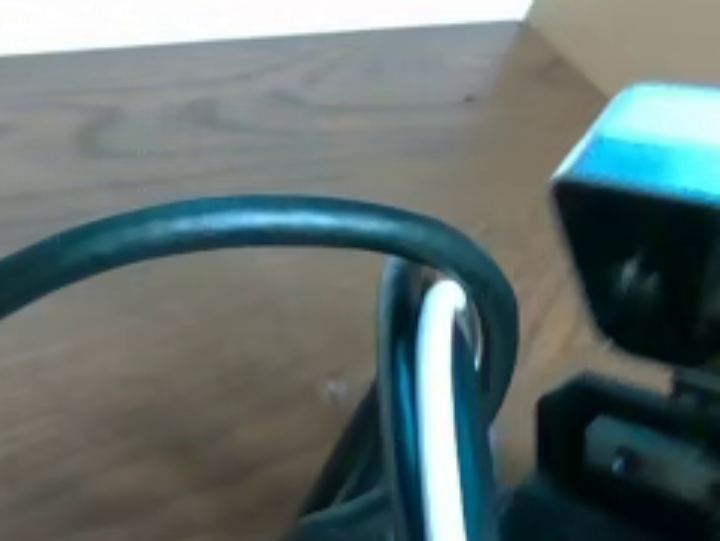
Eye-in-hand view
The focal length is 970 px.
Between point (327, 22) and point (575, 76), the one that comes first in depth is point (327, 22).
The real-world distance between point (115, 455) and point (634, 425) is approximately 32.3cm.
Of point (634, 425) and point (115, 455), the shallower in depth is point (634, 425).
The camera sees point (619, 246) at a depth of 13.7cm.
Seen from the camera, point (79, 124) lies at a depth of 61.9cm.
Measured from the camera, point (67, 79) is 64.9cm away.
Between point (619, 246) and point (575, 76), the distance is 88.8cm.
